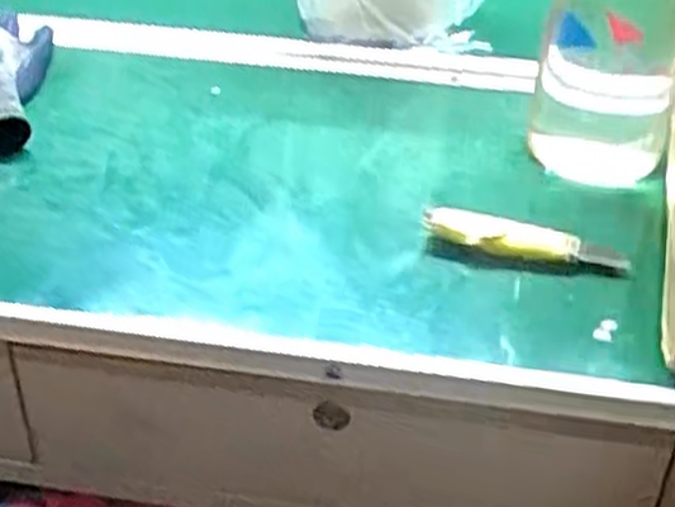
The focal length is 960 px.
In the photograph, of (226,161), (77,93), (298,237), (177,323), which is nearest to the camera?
(177,323)

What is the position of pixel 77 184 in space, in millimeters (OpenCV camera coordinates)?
(-170, -45, 623)

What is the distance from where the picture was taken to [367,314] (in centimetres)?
51.0

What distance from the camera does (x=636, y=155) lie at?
2.032 feet

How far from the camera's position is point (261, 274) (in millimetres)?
548

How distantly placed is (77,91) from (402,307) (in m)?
0.350

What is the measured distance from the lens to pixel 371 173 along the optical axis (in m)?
0.638

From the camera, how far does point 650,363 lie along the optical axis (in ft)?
1.531

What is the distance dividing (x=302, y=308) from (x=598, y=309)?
157 mm

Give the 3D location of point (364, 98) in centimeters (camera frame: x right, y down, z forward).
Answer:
(2.0, -11.8, 73.4)

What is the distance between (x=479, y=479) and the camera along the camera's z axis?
1.788 feet

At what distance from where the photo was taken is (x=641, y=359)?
1.544ft

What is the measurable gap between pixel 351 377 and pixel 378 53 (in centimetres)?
36.7

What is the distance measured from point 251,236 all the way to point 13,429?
0.637 ft

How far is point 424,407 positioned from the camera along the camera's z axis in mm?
521

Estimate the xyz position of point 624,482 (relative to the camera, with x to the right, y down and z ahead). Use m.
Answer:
(0.156, 0.124, 0.524)

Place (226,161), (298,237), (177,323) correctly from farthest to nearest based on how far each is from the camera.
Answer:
1. (226,161)
2. (298,237)
3. (177,323)

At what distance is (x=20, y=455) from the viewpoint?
0.608 m

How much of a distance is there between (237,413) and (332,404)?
5.9cm

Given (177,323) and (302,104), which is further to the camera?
(302,104)

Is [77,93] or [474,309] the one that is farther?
[77,93]

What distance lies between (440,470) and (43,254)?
26.0cm
